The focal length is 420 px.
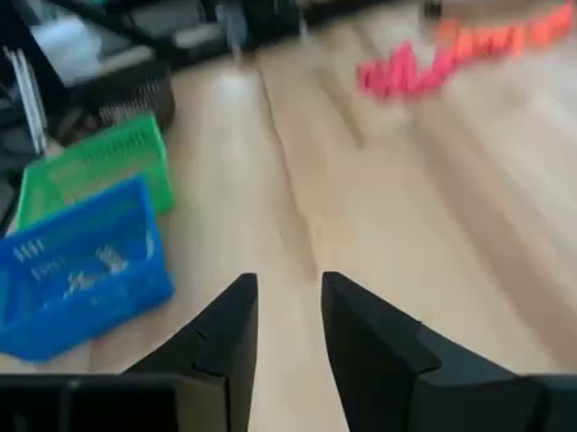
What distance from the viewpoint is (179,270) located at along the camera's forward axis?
1.136 feet

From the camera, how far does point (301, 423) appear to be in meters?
0.237

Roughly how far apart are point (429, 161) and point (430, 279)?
0.420 ft

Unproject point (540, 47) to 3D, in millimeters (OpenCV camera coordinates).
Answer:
(268, -180, 460)

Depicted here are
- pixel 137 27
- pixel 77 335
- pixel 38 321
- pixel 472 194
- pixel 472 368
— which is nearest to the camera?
pixel 472 368

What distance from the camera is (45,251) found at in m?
0.356

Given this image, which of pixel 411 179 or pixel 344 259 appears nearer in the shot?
pixel 344 259

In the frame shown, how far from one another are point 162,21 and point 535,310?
2.938ft

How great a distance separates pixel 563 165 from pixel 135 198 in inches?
13.70

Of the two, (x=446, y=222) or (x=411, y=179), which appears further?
(x=411, y=179)

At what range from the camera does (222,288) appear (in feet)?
1.056

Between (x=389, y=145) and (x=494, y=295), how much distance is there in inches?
7.03

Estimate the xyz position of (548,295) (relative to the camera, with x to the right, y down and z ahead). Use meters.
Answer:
(0.158, 0.048, 0.263)

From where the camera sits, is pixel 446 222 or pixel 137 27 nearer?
pixel 446 222

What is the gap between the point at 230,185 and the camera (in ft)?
1.363

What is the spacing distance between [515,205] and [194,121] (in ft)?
1.237

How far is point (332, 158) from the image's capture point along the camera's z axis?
1.338 feet

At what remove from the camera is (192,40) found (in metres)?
0.690

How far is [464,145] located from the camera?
377 mm

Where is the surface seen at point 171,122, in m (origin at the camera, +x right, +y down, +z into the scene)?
(-0.157, -0.125, 0.543)

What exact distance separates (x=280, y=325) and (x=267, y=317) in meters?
0.012

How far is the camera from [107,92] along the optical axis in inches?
22.78

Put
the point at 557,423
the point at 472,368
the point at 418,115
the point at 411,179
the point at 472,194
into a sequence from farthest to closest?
1. the point at 418,115
2. the point at 411,179
3. the point at 472,194
4. the point at 472,368
5. the point at 557,423
